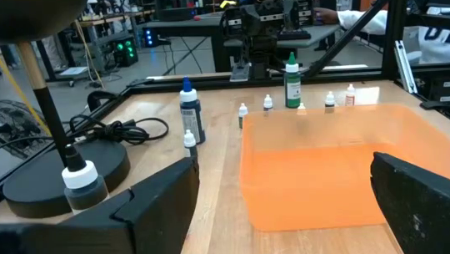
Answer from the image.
### Poking the blue-topped bottle at column 190, row 103 so it drifts toward the small dark food coloring bottle at column 86, row 193: right or left side, as the camera sees it?
right

### If this picture were rotated 90 degrees clockwise, which of the small dark food coloring bottle at column 86, row 193 or the blue-topped bottle at column 190, row 103 would be further left?
the small dark food coloring bottle

### In a camera frame with z pointing forward, is the z-offset from the blue-topped bottle at column 190, row 103 to the small dark food coloring bottle at column 86, row 193 positive or negative?
negative

### Poking the blue-topped bottle at column 190, row 103 so it drifts away from the small dark food coloring bottle at column 86, row 193: right or left side, as the camera sees it?
left

